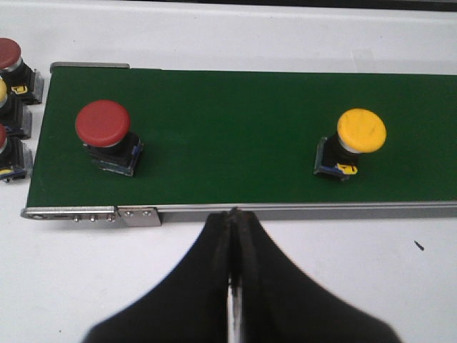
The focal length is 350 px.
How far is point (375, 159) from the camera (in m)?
0.345
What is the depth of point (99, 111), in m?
0.276
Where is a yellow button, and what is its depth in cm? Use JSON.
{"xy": [360, 128], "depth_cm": 28.5}
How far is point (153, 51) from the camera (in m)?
0.456
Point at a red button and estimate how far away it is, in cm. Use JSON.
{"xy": [103, 119], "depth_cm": 27.4}
